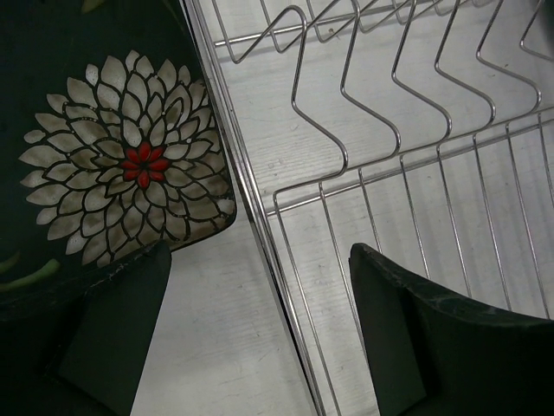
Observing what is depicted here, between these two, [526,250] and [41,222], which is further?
[526,250]

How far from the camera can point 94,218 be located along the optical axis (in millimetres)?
211

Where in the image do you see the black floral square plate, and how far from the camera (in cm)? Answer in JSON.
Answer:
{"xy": [112, 165], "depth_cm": 21.4}

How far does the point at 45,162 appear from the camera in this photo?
207mm

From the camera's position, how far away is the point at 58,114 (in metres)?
0.208

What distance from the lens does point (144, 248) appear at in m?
0.131

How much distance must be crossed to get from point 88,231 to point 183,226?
0.058 meters

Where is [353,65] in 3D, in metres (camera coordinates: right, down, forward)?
(0.062, -0.109, 0.254)

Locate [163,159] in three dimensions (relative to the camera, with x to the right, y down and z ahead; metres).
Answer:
(-0.069, -0.034, 0.219)

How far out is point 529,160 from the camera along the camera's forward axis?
0.938 ft

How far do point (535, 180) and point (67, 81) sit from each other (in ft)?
1.198

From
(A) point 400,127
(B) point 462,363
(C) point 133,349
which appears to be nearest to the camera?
(B) point 462,363

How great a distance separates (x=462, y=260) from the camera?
27.4 cm

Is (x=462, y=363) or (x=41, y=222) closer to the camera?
(x=462, y=363)

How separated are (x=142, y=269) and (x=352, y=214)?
0.175 metres

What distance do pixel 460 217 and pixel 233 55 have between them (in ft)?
0.713

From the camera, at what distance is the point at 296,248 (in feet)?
0.814

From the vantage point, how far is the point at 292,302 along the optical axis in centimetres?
24.8
